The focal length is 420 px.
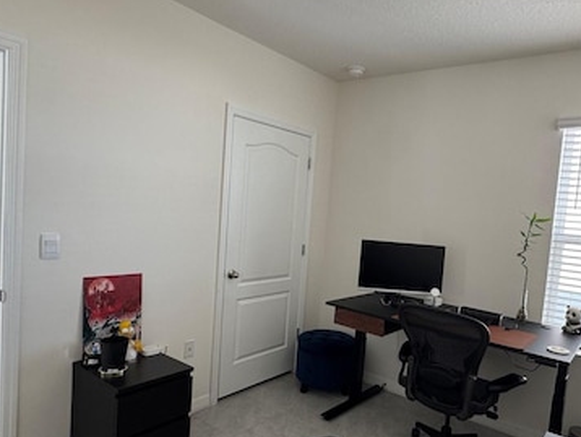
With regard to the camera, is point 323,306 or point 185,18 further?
point 323,306

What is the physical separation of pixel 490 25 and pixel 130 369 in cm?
287

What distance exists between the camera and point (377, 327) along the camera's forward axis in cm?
277

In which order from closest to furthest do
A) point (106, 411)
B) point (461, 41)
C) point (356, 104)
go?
point (106, 411), point (461, 41), point (356, 104)

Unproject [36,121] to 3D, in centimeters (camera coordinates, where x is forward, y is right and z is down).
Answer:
(233, -122, -47)

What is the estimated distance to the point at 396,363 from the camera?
3406mm

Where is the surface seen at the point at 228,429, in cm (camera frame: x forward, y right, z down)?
(282, -39, 141)

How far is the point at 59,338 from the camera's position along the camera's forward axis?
246 centimetres

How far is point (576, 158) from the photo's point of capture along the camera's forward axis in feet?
8.49

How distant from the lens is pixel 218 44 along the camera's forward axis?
302 centimetres

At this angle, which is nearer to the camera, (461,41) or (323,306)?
(461,41)

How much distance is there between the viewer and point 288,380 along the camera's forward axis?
3.63 metres

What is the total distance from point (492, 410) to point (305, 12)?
2675 millimetres

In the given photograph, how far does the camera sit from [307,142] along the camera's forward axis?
373 cm

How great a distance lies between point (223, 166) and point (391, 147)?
55.8 inches

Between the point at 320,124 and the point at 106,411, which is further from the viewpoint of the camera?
the point at 320,124

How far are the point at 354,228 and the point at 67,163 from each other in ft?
7.33

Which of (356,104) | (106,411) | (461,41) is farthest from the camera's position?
(356,104)

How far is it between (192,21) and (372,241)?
196 centimetres

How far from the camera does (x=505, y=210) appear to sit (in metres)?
2.86

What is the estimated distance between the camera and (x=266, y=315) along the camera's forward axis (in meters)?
3.56

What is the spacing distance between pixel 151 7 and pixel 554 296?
124 inches

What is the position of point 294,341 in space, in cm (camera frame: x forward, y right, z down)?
(382, 7, 113)
